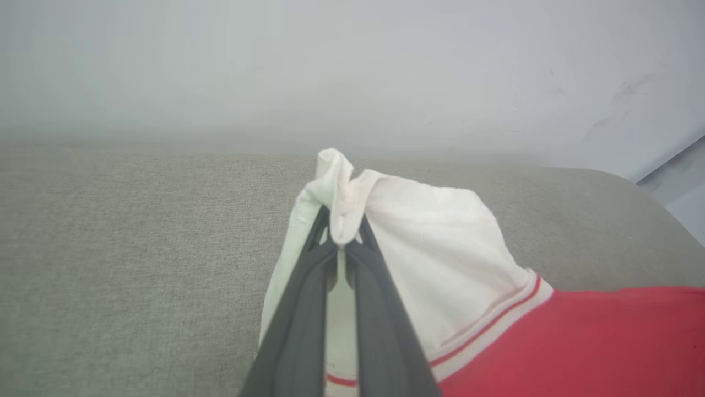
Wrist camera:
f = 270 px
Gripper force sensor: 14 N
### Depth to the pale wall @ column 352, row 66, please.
It's 37.6 cm away.

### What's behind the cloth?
A grey surface and a pale wall.

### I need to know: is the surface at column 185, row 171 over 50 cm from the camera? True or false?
false

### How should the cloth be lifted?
Pinch a fold and lift slowly.

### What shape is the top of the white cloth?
It is bunched into an uneven peak where the gripper pinches it.

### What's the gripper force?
The gripper force is 14 N.

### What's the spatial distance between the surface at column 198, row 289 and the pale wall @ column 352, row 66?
Straight line: 32.5 cm.

